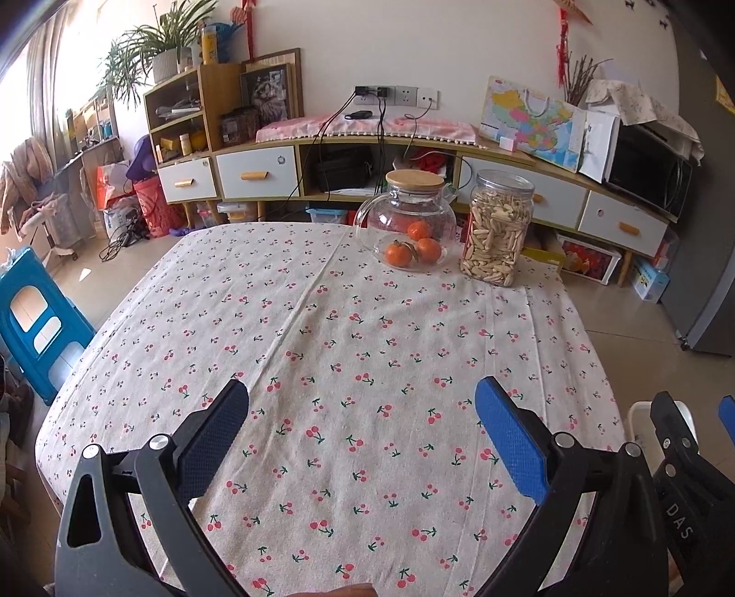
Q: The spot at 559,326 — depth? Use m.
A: 0.321 meters
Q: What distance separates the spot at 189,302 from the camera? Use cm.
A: 36.3 centimeters
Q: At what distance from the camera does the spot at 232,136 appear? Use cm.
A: 93.2 centimeters
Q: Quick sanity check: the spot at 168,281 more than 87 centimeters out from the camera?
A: no
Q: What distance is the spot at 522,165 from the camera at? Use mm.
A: 721 millimeters
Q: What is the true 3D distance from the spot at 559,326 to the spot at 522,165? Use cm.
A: 66.6 centimeters
